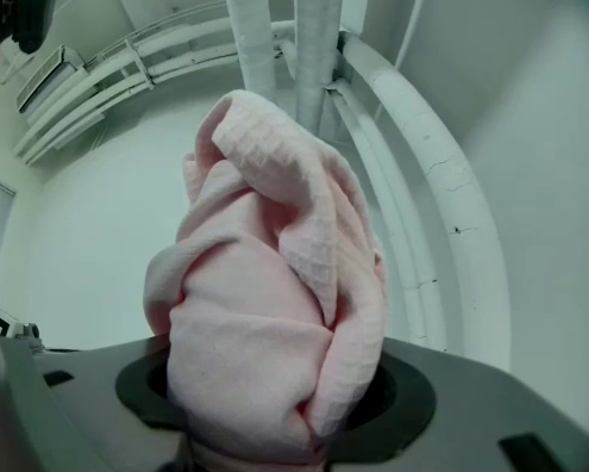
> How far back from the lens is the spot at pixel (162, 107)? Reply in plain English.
Measured from the camera, the spot at pixel (162, 107) is 42.1 inches away.
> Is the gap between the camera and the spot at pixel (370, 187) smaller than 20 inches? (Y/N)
N.
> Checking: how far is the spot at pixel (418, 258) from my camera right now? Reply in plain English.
The estimated depth of the spot at pixel (418, 258) from the camera is 14.5 inches.
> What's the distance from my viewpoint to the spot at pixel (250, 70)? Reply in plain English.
Measured from the camera, the spot at pixel (250, 70) is 19.2 inches away.
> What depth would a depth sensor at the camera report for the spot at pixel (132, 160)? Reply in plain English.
From the lens, the spot at pixel (132, 160) is about 34.6 inches away.
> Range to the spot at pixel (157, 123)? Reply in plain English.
The range from the camera to the spot at pixel (157, 123) is 39.4 inches.
